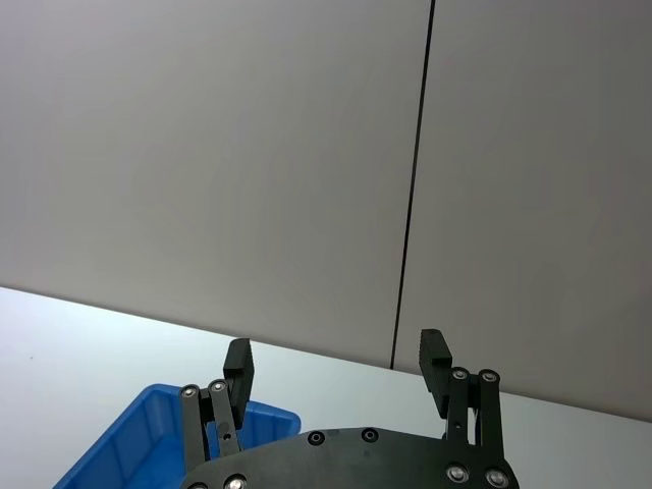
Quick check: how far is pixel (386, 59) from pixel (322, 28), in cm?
Somewhere around 8.0 centimeters.

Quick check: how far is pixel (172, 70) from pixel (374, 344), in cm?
Somewhere around 45.8 centimeters.

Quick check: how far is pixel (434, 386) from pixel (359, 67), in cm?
Somewhere around 38.4 centimeters.

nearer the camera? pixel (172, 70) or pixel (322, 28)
Pixel (322, 28), I think.

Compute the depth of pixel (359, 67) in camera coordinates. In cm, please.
Pixel (359, 67) sits about 44.5 centimeters away.

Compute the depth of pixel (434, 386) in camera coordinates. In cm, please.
Somewhere near 15.6 centimeters.

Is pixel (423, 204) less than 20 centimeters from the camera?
No

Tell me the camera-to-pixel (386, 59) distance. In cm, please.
About 43.3 centimeters from the camera.

